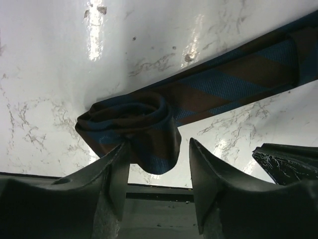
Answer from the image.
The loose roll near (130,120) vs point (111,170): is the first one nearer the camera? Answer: No.
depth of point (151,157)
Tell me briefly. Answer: Along the camera's viewing axis, point (151,157) is 0.140 meters out.
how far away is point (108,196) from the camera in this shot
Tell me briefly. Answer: The distance between the lens and point (108,196) is 0.087 meters.
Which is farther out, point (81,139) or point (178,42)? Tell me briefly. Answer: Comparing point (178,42) and point (81,139), the more distant object is point (81,139).
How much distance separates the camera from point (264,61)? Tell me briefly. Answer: Seen from the camera, point (264,61) lies at a depth of 0.148 meters.
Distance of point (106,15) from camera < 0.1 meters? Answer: No.
